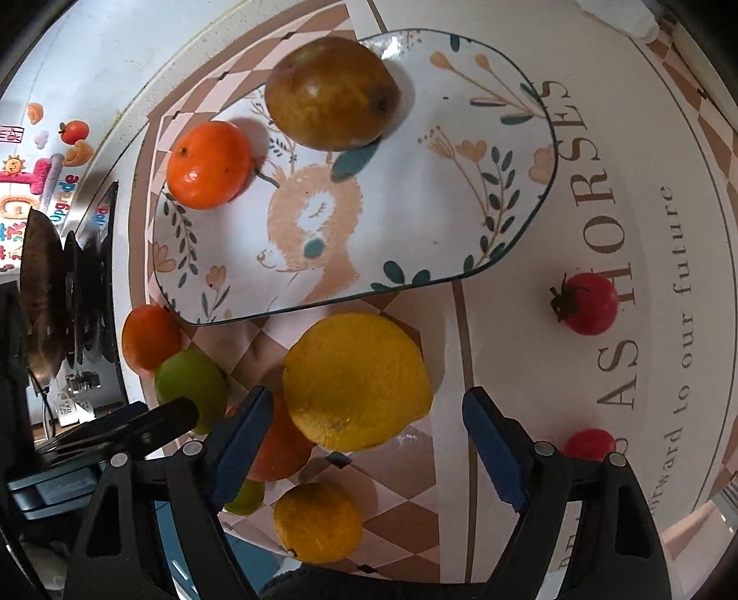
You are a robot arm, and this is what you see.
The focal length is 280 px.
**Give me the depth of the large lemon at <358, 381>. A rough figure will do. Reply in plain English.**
Depth: 10 centimeters.

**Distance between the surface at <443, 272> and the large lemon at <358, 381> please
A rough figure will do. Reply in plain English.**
About 5 centimeters apart.

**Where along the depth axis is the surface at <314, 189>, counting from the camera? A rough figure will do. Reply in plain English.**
Looks like 15 centimeters.

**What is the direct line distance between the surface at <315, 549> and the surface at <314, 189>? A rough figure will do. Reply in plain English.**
Roughly 21 centimeters.

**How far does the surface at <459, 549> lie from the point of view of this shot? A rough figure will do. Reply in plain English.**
Roughly 14 centimeters from the viewpoint.

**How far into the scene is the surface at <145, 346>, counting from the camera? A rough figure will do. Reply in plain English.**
The depth is 18 centimeters.

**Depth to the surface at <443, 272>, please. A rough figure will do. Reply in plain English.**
About 11 centimeters from the camera.

